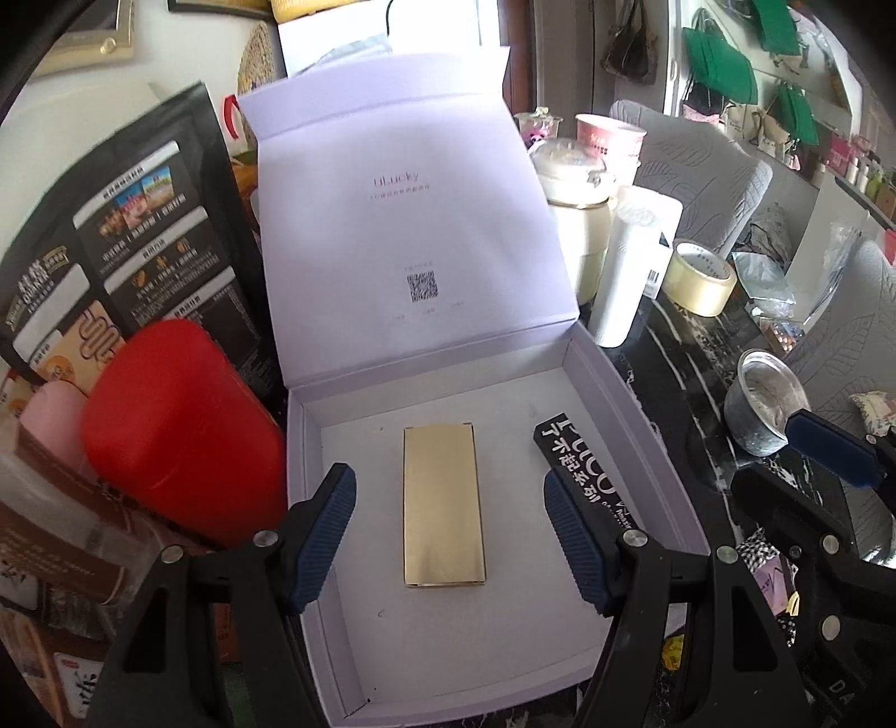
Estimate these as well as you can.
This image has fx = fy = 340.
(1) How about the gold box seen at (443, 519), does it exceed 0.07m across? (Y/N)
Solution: N
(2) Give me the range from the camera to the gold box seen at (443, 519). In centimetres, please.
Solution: 18.1cm
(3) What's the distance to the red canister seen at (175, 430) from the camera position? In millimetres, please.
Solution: 115mm
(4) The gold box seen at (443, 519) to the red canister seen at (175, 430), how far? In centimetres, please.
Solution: 14.5cm
